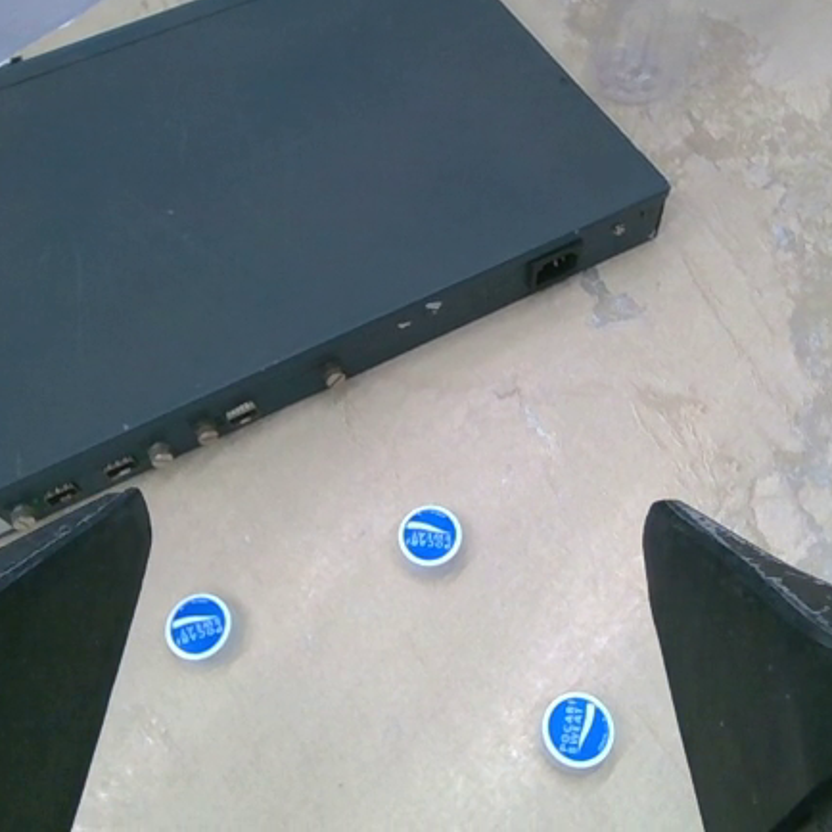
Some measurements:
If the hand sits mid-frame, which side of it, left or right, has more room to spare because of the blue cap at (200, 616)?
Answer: right
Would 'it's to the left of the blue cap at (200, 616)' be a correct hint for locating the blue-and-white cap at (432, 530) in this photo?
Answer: no
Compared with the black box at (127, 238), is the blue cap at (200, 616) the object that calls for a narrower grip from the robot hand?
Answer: yes
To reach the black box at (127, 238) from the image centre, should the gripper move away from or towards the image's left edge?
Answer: towards
